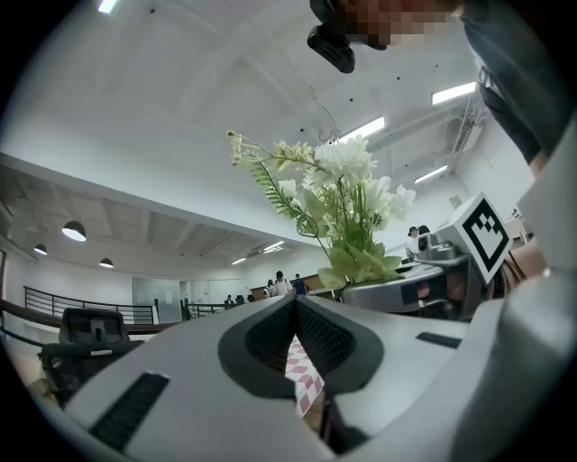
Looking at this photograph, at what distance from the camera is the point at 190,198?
1422mm

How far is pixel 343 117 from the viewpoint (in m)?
2.039

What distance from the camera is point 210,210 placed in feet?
5.262

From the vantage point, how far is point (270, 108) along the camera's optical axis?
1786 millimetres

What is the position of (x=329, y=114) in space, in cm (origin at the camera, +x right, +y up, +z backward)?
(72.1, 210.2, -198.2)

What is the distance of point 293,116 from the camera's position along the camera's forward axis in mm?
1977

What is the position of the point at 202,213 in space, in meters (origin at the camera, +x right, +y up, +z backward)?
(-1.066, 0.199, -1.491)

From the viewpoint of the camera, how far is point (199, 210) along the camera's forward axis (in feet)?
4.835

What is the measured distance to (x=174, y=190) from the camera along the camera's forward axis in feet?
4.163

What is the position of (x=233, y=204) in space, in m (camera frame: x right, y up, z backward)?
(-0.860, 0.385, -1.958)

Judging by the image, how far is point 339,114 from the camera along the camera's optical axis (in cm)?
197.7

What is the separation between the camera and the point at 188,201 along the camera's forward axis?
4.556 feet
